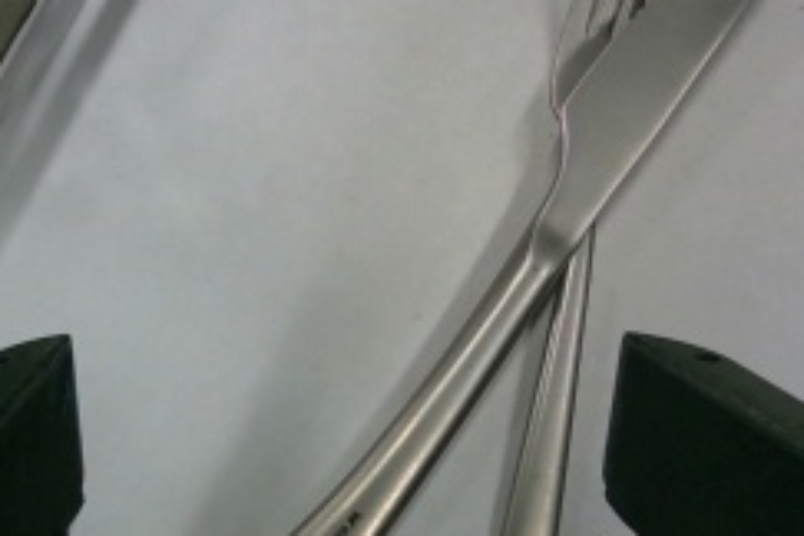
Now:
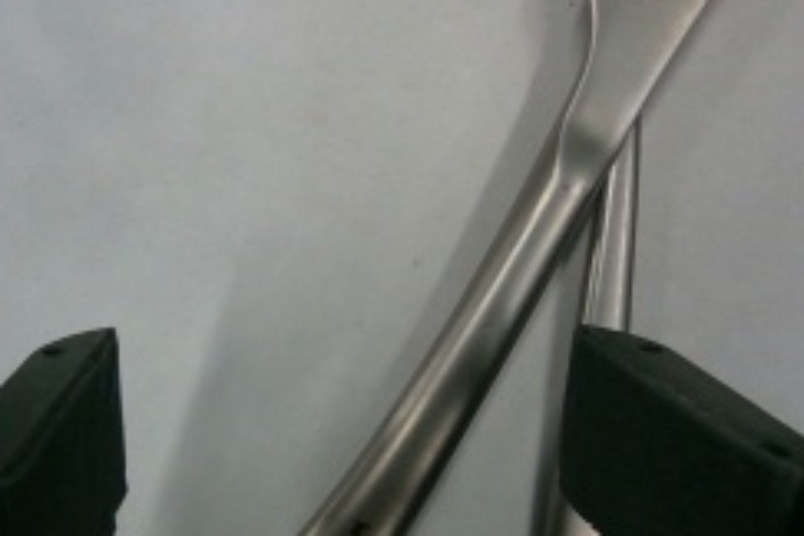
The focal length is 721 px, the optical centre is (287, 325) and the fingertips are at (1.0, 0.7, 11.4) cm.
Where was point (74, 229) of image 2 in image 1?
[150, 262]
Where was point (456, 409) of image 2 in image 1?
[439, 431]
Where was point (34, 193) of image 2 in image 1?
[123, 231]
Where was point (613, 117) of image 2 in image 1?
[575, 222]
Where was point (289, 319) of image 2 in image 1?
[313, 349]
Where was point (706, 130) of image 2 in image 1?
[644, 240]
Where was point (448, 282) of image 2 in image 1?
[439, 334]
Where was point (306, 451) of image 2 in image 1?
[317, 454]
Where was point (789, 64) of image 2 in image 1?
[708, 197]
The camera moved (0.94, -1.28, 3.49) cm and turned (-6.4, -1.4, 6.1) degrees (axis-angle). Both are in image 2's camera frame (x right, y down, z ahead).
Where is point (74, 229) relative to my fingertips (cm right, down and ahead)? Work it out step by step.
In image 1: (150, 262)
Lens distortion: small
Corrected for the turn = (150, 262) rotated by (6.4, 1.4, -6.1) degrees = (156, 195)
Shift in x = 156 − 74 = 82 px
Pixels from centre = 156 − 287 = -131 px
Depth = (focal length × move right − pixels from centre × move ahead) ÷ shift = (721 × 0.94 − (-131) × 3.49) ÷ 82 = (677.74 − (-457.19)) ÷ 82 = 1134.93 ÷ 82 = 13.8 cm
Right of the camera = (x − centre x) × depth ÷ focal length = (74 − 287) × 13.8 ÷ 721 = -4.1 cm
Down from the camera = (y − centre y) × depth ÷ focal length = (229 − 325) × 13.8 ÷ 721 = -1.8 cm
From the fingertips = (right, down, depth) − fingertips = (-4.1, -1.8, 13.8) − (1.0, 0.7, 11.4) = (-5.1, -2.5, 2.4) cm
Between the fingers? no
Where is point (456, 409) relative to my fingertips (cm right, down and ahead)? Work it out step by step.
In image 1: (439, 431)
Lens distortion: small
Corrected for the turn = (439, 431) rotated by (6.4, 1.4, -6.1) degrees = (462, 333)
Shift in y = 333 − 409 = -76 px
Pixels from centre = 333 − 325 = 8 px
Depth = (focal length × move down − pixels from centre × move ahead) ÷ shift = (721 × (-1.28) − 8 × 3.49) ÷ (-76) = (-922.88 − 27.92) ÷ (-76) = -950.8 ÷ (-76) = 12.5 cm
Right of the camera = (x − centre x) × depth ÷ focal length = (456 − 287) × 12.5 ÷ 721 = 2.9 cm
Down from the camera = (y − centre y) × depth ÷ focal length = (409 − 325) × 12.5 ÷ 721 = 1.5 cm
From the fingertips = (right, down, depth) − fingertips = (2.9, 1.5, 12.5) − (1.0, 0.7, 11.4) = (1.9, 0.8, 1.1) cm
Between the fingers? maybe
